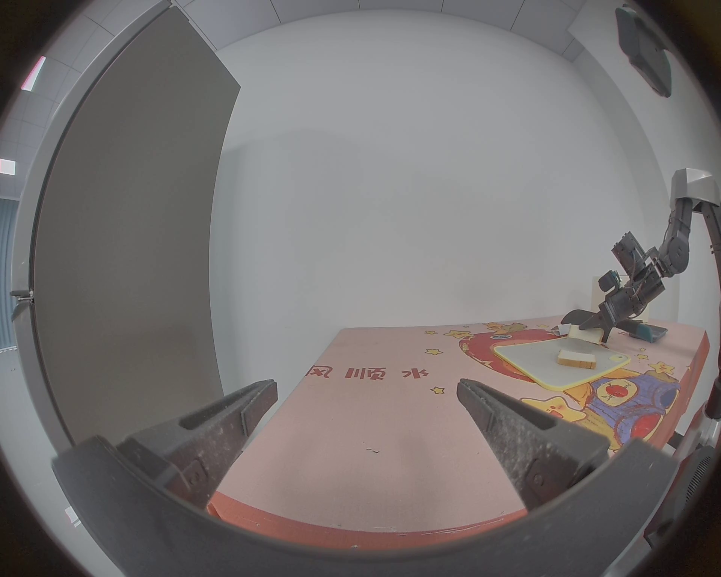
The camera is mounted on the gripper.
- Tell me the distance from the viewpoint to the spot at pixel (288, 183). (in mm) Reply in plain English.
- From where the picture was taken, the spot at pixel (288, 183) is about 645 millimeters away.
- distance camera the spot at pixel (455, 300)
(in mm) Reply in plain English.
- The range from the camera to the spot at pixel (455, 300) is 628 millimeters.
- What's the depth of the spot at pixel (420, 253) in this frame in mm? Reply in plain English.
- The depth of the spot at pixel (420, 253) is 633 millimeters.
- What depth does the camera see the spot at pixel (215, 176) at in mm? Reply in plain English.
- From the lens, the spot at pixel (215, 176) is about 477 millimeters away.
- Estimate the distance from the camera to the spot at pixel (532, 351). (in mm) Reply in plain English.
- The spot at pixel (532, 351) is at a depth of 324 millimeters.
- So how far away from us is the spot at pixel (273, 351) in this picture in mm? Reply in plain English.
- The spot at pixel (273, 351) lies at roughly 661 millimeters from the camera.
